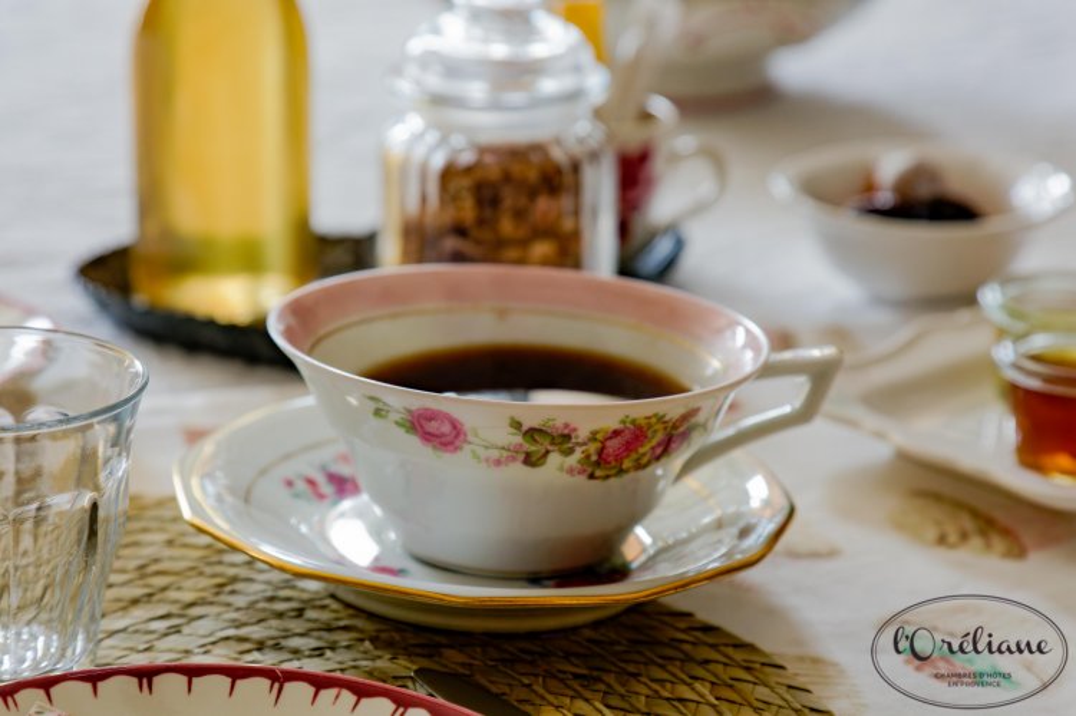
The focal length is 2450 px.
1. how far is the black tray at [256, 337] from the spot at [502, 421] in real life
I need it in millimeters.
214 mm
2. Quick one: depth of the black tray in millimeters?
757 mm
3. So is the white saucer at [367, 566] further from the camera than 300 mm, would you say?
yes
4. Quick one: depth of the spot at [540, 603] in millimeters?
554 mm
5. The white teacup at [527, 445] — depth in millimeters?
565 mm
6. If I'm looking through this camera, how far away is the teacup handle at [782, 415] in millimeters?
622 mm
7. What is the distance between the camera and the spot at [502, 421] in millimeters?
560 mm
